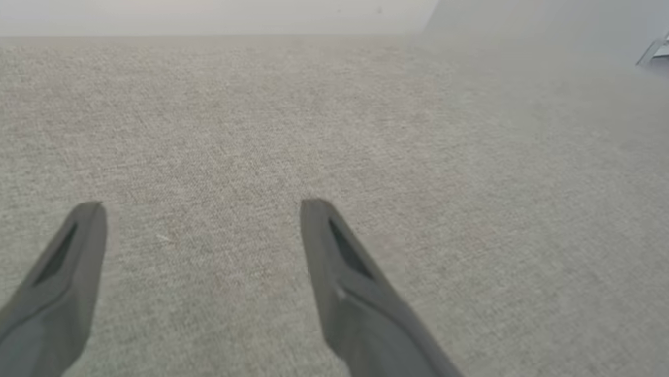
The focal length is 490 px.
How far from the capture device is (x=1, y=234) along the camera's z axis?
0.454 feet

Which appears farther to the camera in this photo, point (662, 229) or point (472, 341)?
point (662, 229)

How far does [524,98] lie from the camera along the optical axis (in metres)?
0.316

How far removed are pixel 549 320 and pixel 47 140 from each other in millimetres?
187

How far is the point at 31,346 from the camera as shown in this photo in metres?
0.064

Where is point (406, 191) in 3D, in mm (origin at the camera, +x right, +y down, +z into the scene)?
(26, 1, 206)

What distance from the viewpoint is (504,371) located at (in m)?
0.164

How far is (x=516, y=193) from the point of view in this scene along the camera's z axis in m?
0.228

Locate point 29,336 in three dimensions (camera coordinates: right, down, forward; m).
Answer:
(-0.043, 0.022, 0.064)

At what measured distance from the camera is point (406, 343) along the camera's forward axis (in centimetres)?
7.5

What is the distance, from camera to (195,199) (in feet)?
0.562

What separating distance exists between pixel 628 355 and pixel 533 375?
3.9cm

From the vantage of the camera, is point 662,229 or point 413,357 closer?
point 413,357

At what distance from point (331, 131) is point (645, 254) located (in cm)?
13.0

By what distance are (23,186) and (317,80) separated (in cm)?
15.5

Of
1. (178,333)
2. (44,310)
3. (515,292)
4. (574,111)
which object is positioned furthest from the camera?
(574,111)

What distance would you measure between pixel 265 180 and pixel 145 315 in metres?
0.070

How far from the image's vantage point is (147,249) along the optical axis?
0.497ft

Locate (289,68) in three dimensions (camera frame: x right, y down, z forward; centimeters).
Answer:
(-2.4, -6.4, 25.9)

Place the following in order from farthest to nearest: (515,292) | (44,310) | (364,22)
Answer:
(364,22)
(515,292)
(44,310)

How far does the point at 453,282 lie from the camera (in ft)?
0.592

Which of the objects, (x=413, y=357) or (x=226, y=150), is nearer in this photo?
(x=413, y=357)

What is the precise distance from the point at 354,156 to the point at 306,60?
0.086 m
